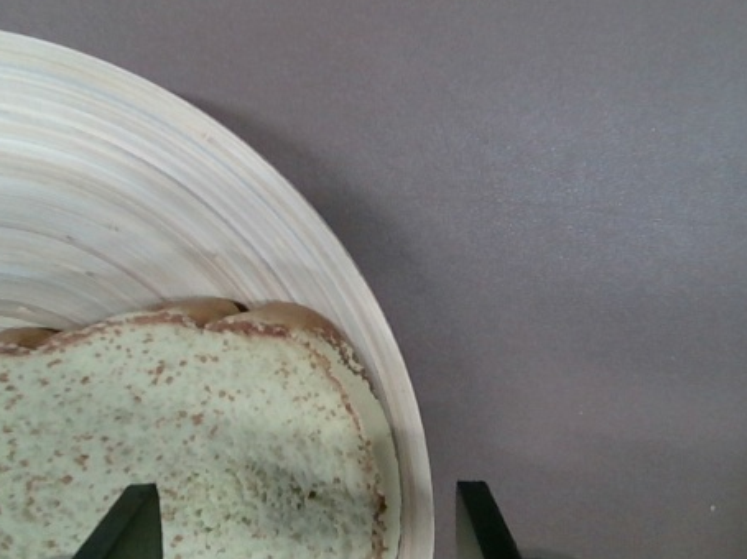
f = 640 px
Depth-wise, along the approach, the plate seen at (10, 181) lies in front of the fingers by 4.1 cm.
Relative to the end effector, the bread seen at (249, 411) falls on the left.
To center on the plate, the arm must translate left.
